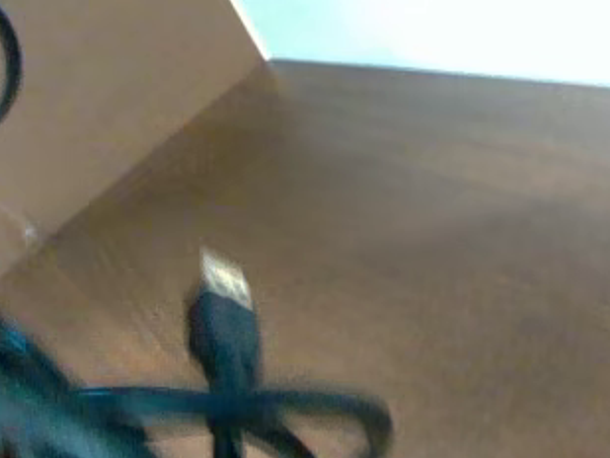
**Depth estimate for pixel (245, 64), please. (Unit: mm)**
1007 millimeters.

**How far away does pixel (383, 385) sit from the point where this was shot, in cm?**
43.2 centimeters.

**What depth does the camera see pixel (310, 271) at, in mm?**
568 millimeters.

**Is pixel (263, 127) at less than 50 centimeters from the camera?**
No.

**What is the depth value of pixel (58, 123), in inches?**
34.3 inches.

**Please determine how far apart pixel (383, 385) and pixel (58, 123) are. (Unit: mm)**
621 millimeters.

